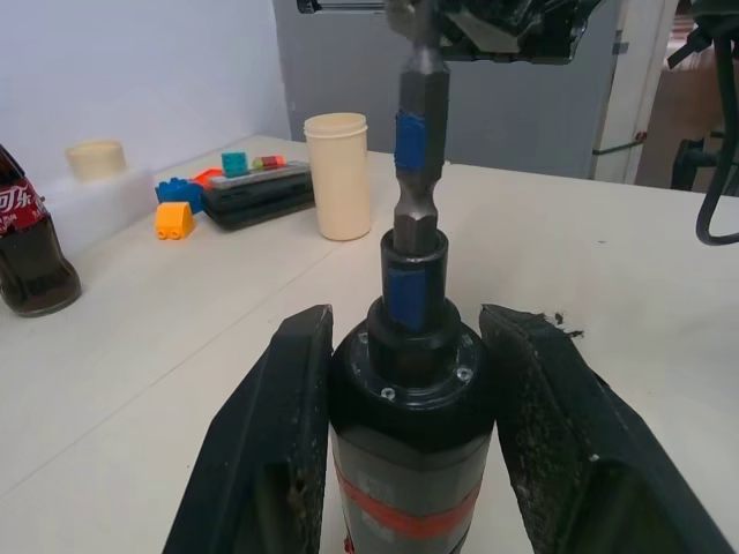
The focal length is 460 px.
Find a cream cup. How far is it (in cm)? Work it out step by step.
Position in the image: (337, 174)
Opposite edges: (312, 178), (369, 175)
Span in the image = √((369 − 312)² + (178 − 175)²) = 57 px
True span ≈ 5.5 cm
Depth = focal length × true span / span in the image = 460 × 5.5 / 57 = 44.4 cm
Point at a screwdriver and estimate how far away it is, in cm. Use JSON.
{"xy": [410, 398], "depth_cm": 7.5}
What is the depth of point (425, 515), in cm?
8.6
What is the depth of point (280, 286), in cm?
40.8
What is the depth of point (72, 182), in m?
0.511
